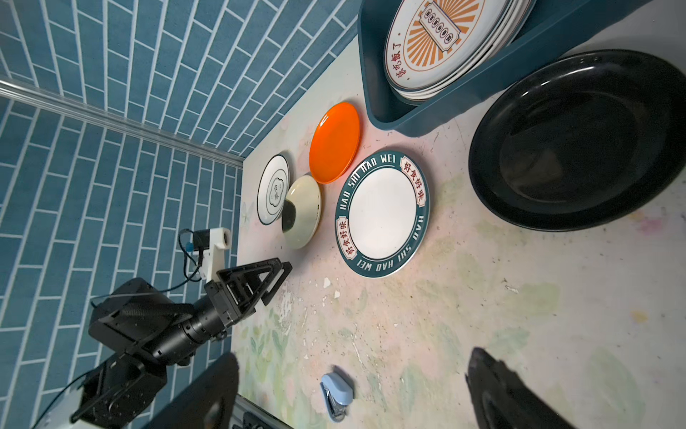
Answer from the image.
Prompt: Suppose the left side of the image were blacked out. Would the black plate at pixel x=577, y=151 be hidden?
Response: no

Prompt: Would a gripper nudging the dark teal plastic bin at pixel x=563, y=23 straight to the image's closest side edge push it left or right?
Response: right

